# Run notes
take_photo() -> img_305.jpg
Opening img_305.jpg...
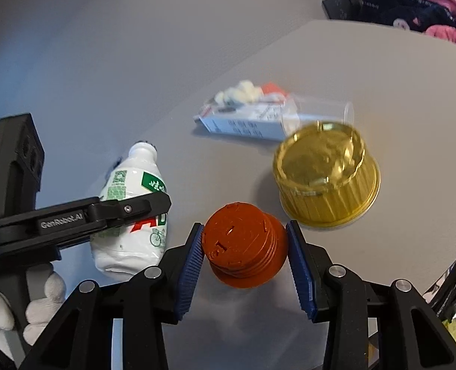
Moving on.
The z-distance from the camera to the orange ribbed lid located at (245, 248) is 3.8 inches.
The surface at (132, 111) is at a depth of 17.4 inches.
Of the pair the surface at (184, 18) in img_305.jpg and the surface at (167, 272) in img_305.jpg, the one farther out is the surface at (184, 18) in img_305.jpg.
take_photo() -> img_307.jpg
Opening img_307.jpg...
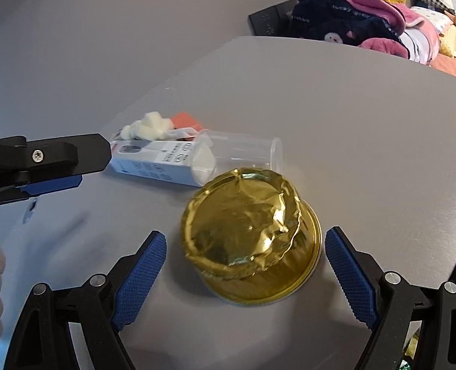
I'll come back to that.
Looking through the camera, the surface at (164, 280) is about 5.7 inches away.
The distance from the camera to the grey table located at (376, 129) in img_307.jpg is 5.9 inches.
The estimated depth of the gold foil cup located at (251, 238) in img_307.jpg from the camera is 4.0 inches.
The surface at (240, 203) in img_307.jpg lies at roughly 4.6 inches from the camera.
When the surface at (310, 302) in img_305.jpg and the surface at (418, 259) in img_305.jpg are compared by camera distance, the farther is the surface at (418, 259) in img_305.jpg.
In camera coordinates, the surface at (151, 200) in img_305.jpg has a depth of 6.4 inches.
